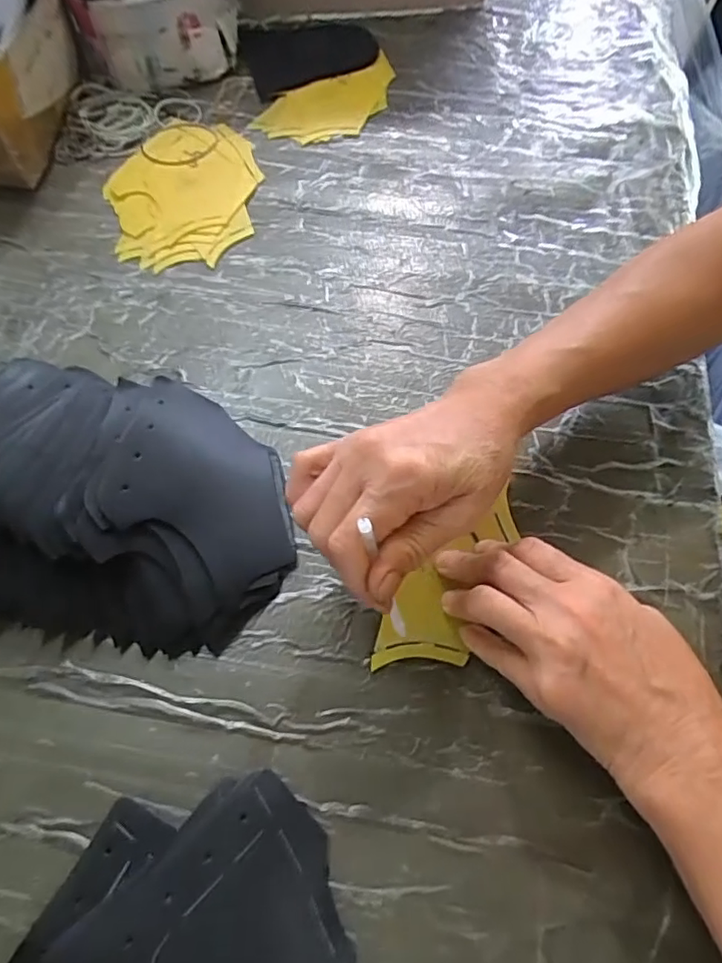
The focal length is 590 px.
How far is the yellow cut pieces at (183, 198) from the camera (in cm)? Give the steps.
Endpoints: (103, 186), (259, 186)
Actual size ≈ 12.8 cm
Size in pixels = 259 - 103 = 156 px
Depth = focal length * actual size / size in pixels = 590 * 12.8 / 156 = 48.4 cm
